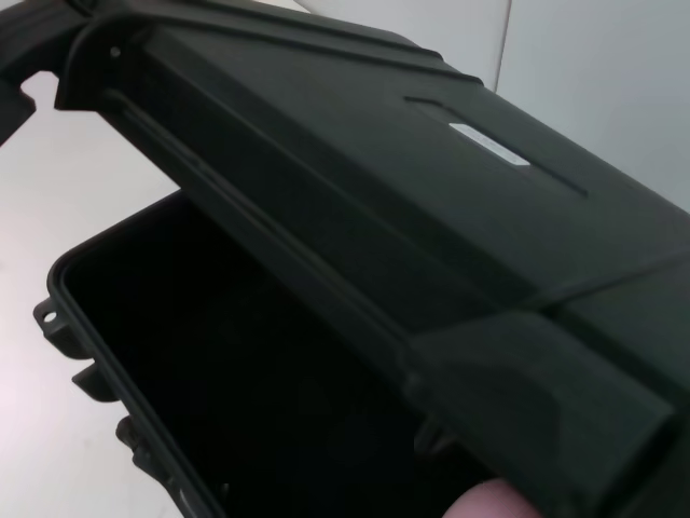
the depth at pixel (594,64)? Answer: Roughly 16.9 inches from the viewpoint.
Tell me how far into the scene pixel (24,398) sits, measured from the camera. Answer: 15.0 inches from the camera.
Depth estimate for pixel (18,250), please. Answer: Maybe 17.5 inches.
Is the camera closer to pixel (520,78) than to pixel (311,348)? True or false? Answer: False.
